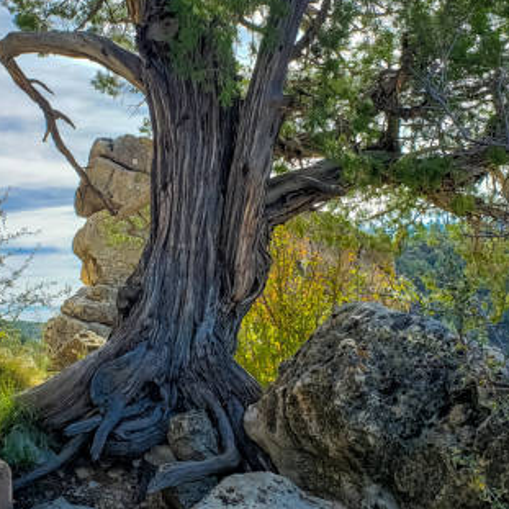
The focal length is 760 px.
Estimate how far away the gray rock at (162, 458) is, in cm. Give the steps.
Opposite edges: (145, 462), (172, 449)
Actual span: about 18.9 cm
Span in the image = sqrt((172 - 145)^2 + (462 - 449)^2) = 30 px
Distance from the camera = focal length * actual span / span in the image = 760 * 18.9 / 30 = 478.8 cm
